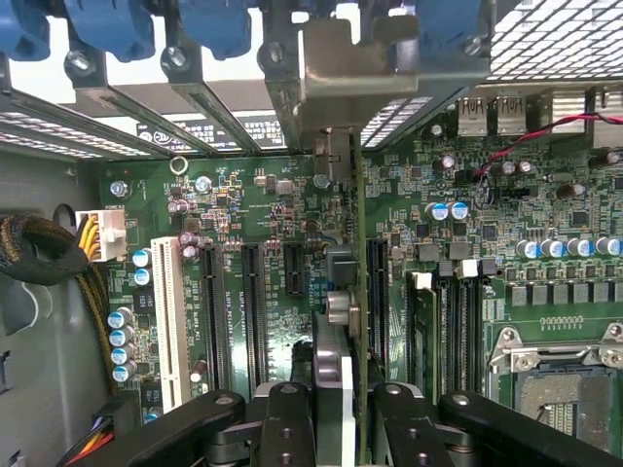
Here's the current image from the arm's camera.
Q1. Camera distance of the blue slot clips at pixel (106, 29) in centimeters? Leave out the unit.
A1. 6.7

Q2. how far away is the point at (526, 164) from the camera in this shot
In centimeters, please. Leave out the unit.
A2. 17.7

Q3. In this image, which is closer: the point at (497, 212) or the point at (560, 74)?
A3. point at (560, 74)

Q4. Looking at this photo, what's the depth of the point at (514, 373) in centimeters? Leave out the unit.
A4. 19.5

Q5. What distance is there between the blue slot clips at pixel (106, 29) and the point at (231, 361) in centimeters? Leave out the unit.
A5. 16.1

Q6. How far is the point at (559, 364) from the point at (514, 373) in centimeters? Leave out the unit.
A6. 2.3

